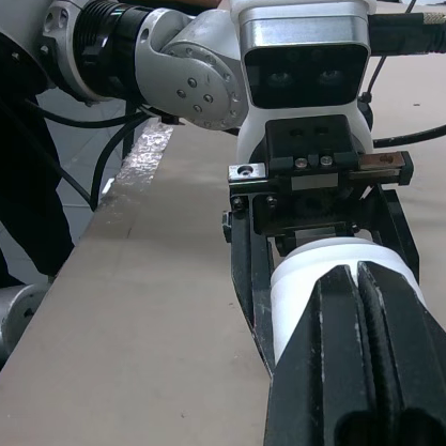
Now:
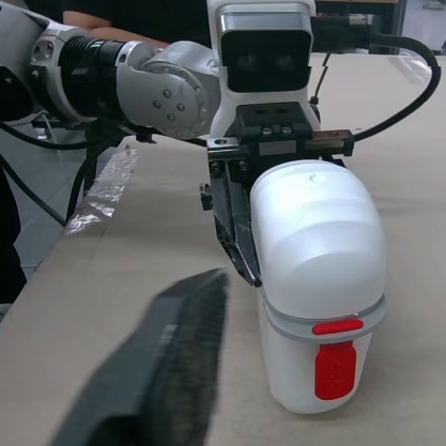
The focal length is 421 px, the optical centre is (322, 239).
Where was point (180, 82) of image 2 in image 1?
[206, 70]
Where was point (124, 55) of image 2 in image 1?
[147, 29]
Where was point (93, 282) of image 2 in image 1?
[113, 297]
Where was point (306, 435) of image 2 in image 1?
out of view
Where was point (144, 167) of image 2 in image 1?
[176, 149]
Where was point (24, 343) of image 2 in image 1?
[38, 370]
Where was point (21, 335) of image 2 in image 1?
[36, 359]
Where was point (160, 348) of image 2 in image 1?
on the gripper
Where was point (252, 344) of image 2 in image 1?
hidden
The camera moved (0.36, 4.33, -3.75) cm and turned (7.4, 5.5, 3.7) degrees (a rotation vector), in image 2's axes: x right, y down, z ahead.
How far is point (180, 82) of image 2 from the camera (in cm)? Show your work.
In image 1: (206, 70)
Lens distortion: small
With the camera's turn undone = (206, 70) rotated by (-7.4, -5.5, -3.7) degrees = (158, 135)
Shift in y = 135 − 82 = 53 px
Pixels from centre = 135 − 239 = -104 px
Depth = (focal length × move down − pixels from centre × move ahead) / shift = (421 × 4.33 − (-104) × (-3.75)) / 53 = (1822.93 − 390) / 53 = 1432.93 / 53 = 27.0 cm
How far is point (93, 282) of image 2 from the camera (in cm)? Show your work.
In image 1: (113, 297)
Lens distortion: small
With the camera's turn undone = (113, 297) rotated by (-7.4, -5.5, -3.7) degrees = (59, 375)
Shift in y = 375 − 282 = 93 px
Pixels from centre = 375 − 239 = 136 px
Depth = (focal length × move down − pixels from centre × move ahead) / shift = (421 × 4.33 − 136 × (-3.75)) / 93 = (1822.93 − (-510)) / 93 = 2332.93 / 93 = 25.1 cm
